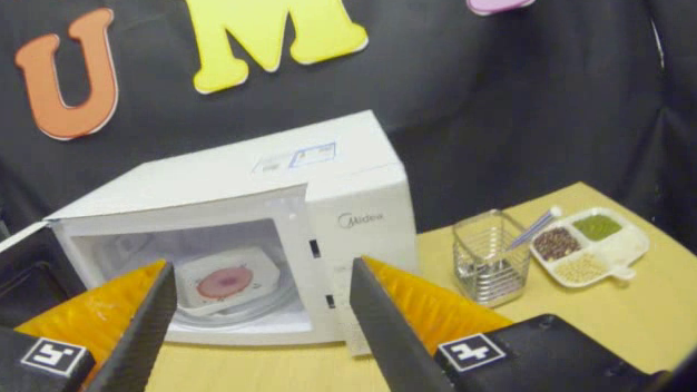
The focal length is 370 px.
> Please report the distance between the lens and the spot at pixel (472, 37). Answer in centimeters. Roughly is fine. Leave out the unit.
57
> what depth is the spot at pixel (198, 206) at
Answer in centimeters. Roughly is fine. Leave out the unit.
31
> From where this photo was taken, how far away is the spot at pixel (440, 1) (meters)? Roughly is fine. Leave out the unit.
0.54
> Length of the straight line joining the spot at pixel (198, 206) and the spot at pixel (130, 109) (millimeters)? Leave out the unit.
446
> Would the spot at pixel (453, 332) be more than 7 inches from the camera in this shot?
No.
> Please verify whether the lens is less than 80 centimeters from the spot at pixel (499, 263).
Yes.
